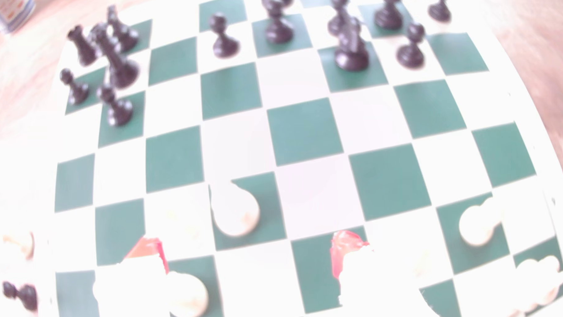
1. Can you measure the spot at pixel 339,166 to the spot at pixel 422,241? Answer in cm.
5.6 cm.
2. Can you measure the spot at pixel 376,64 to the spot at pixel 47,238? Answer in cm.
23.3 cm.
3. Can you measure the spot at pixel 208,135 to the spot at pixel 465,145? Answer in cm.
14.0 cm.
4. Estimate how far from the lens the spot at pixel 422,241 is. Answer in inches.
6.6 in.
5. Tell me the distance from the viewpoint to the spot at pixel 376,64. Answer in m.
0.213 m.
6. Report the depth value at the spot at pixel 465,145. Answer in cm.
18.5 cm.
